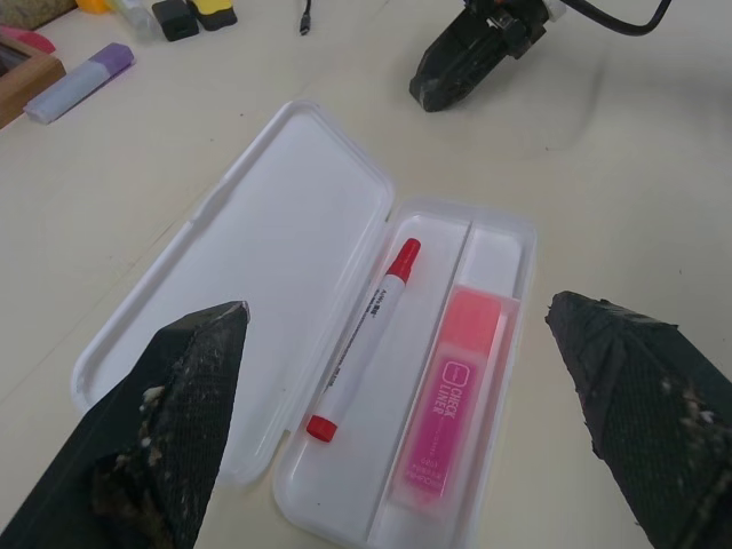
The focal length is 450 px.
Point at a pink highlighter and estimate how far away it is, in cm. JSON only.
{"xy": [430, 456], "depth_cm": 19.5}
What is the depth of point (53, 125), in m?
0.388
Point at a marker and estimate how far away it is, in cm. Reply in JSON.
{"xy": [332, 408], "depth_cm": 21.4}
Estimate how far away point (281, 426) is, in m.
0.212
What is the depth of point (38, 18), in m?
0.512
